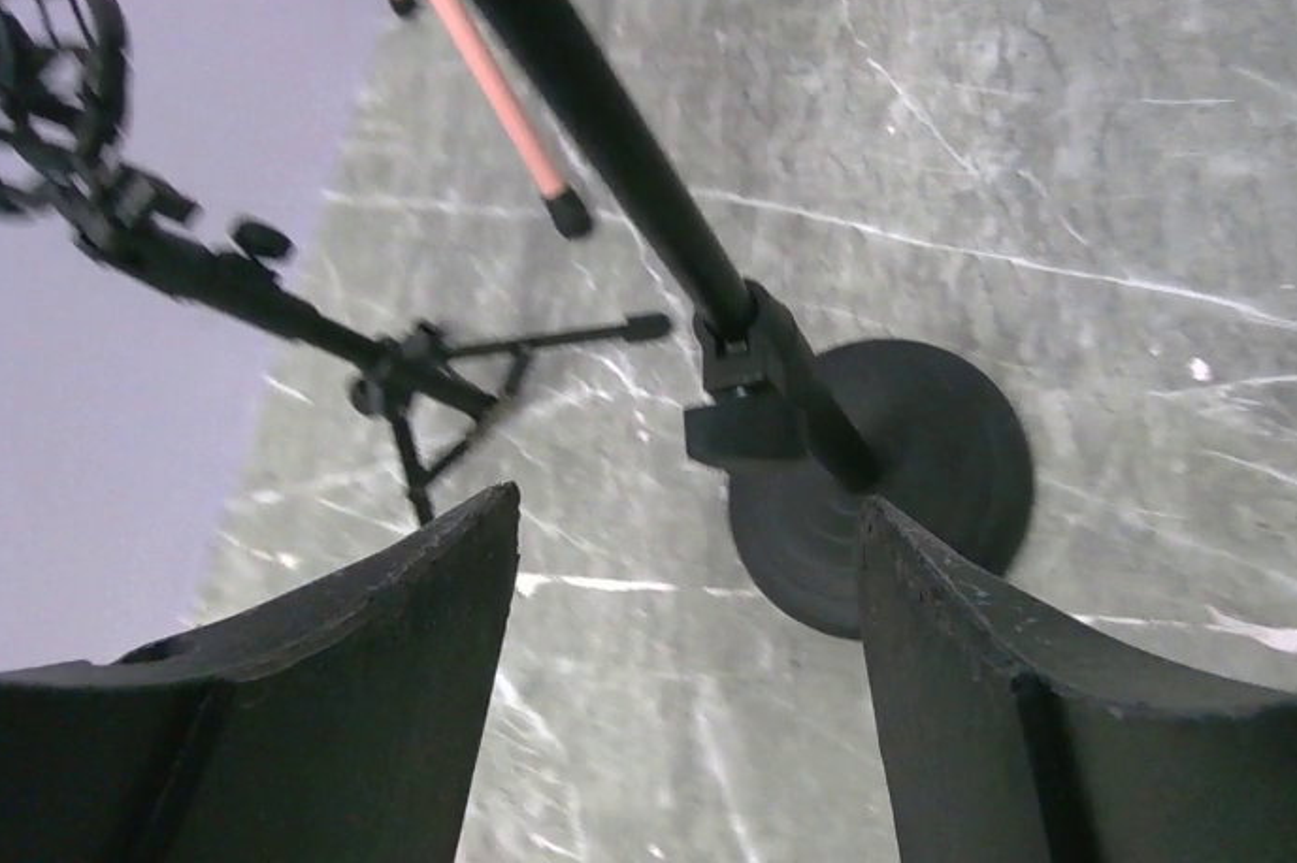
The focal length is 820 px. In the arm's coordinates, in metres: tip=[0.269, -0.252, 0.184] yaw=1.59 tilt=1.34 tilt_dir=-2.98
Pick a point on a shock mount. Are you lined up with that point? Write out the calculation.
Shock mount: pixel (17, 93)
Going straight down, the gripper lands at: (965, 636)
Gap right in the image ≈ -0.236 m
Gap up in the image ≈ 0.167 m
Image right, in the arm's axes = (cos(yaw), sin(yaw)) = (cos(1.59), sin(1.59)) = (-0.019, 1.000)
Image up, in the arm's axes = (-sin(yaw), cos(yaw)) = (-1.000, -0.019)
Move = gap right × image right + gap up × image up = -0.236 × (-0.019, 1.000) + 0.167 × (-1.000, -0.019) = (-0.163, -0.239) m
New position = tip + move = (0.269, -0.252) + (-0.163, -0.239) = (0.106, -0.491) m
Distance to move = √((-0.163)² + (-0.239)²) = 0.289 m
Lined up (within 0.02 m)? 0.289 ≥ 0.02, so no
